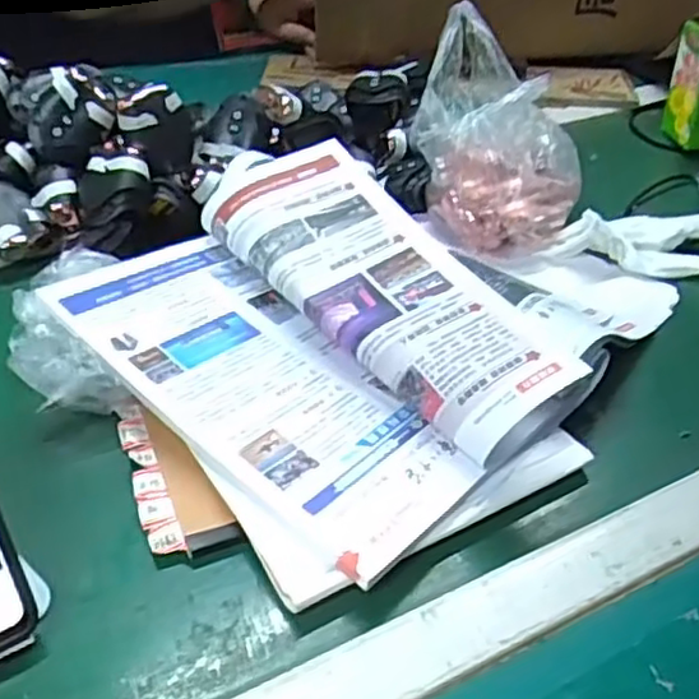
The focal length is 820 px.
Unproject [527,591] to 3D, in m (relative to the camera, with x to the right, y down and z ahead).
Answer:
(0.088, 0.119, 0.401)

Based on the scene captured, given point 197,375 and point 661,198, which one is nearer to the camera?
point 197,375

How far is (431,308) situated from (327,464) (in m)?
0.113

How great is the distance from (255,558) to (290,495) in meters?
0.036

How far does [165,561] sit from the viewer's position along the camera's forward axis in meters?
0.420

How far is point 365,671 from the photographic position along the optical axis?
369mm

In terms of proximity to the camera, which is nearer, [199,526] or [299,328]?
[199,526]

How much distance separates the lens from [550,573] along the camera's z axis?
410 mm

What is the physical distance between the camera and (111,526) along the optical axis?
0.438 meters

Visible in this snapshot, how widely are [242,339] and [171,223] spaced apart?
0.158 m

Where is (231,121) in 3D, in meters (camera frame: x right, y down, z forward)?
(-0.092, -0.179, 0.648)

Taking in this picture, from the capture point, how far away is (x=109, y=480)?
464mm

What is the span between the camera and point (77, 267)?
54.7cm

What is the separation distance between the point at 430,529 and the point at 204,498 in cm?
12.3

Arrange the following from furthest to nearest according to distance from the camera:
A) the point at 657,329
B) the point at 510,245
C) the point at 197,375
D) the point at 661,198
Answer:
the point at 661,198
the point at 510,245
the point at 657,329
the point at 197,375

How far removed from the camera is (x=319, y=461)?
448mm

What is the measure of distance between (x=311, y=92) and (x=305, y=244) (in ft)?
0.936

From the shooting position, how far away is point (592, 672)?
365 millimetres

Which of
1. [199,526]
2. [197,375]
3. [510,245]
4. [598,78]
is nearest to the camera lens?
[199,526]

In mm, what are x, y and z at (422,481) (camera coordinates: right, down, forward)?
(39, 71, 439)

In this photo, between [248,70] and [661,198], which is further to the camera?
[248,70]

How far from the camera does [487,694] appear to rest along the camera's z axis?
1.185ft

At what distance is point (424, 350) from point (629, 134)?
473 mm
